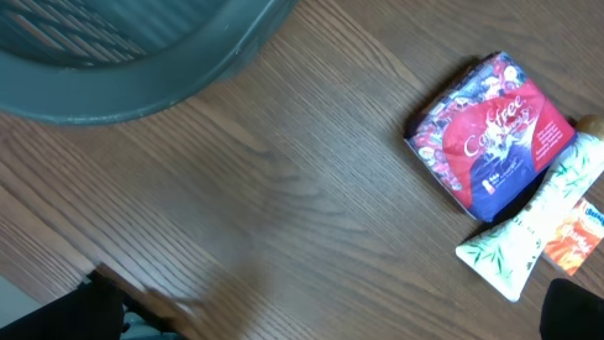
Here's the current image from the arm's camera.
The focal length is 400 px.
The estimated depth of the spot at [77, 51] from the camera is 255 millimeters.
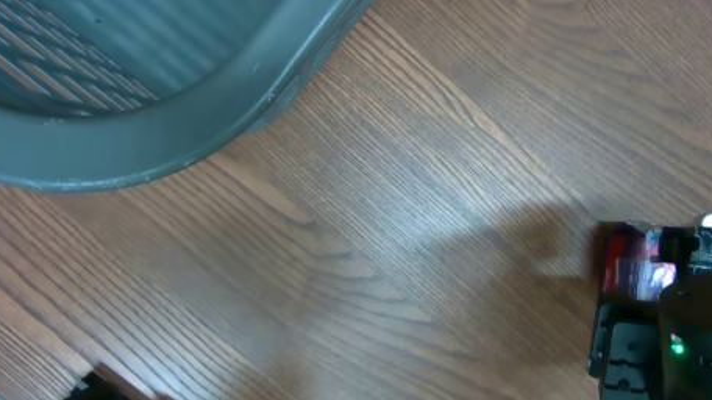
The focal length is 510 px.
The estimated depth of the spot at [637, 125] from the camera is 432 millimeters.
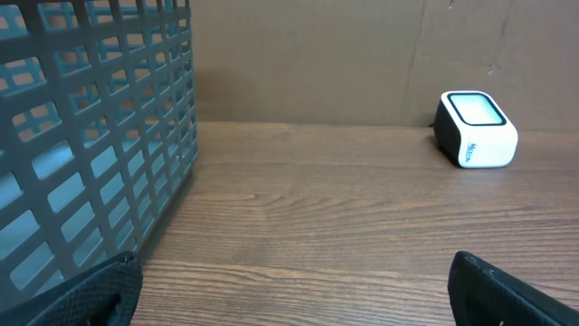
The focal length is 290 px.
The estimated depth of the spot at [277, 69] from the camera is 571 millimeters.
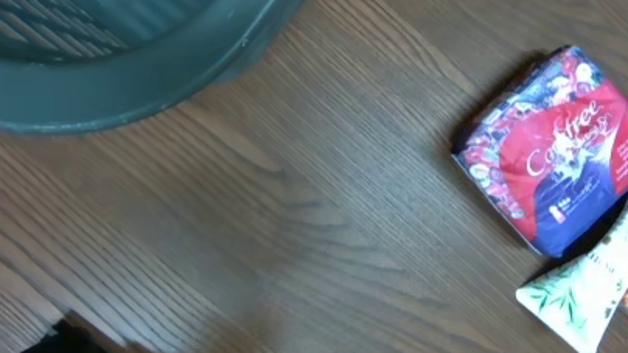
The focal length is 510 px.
The estimated depth of the spot at [320, 84] from the camera is 417 millimeters.
